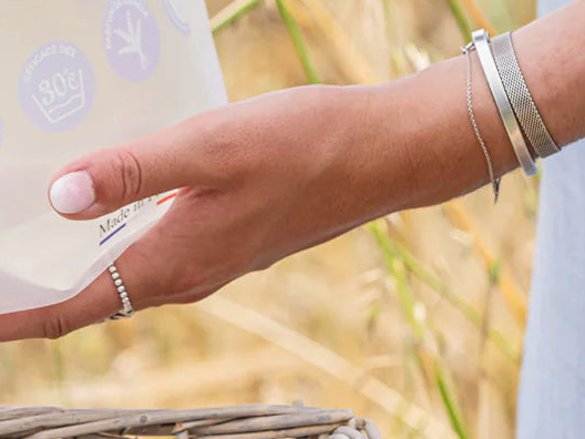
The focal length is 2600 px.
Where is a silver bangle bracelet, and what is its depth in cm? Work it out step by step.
Position in the image: (501, 101)
Edges: (474, 30), (531, 174)
Size in the image = sqrt((531 - 474)^2 + (174 - 30)^2) = 155 px
Real size ≈ 5.7 cm
Distance = focal length * real size / size in the image = 2600 * 5.7 / 155 = 95.6 cm
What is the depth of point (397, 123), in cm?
94.6
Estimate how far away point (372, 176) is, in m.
0.948
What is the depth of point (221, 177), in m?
0.953
